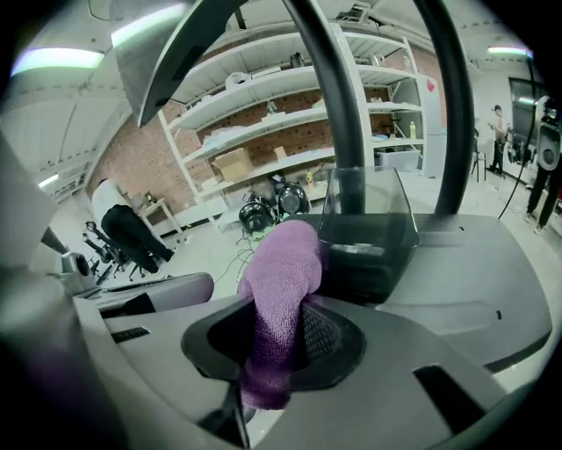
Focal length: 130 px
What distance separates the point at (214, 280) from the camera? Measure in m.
1.0 metres
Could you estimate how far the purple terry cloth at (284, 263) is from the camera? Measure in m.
0.1 metres
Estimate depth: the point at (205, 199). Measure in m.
2.1 metres
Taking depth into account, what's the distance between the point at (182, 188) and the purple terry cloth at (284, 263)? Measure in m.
2.7 metres
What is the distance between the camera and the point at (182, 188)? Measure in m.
2.0 metres
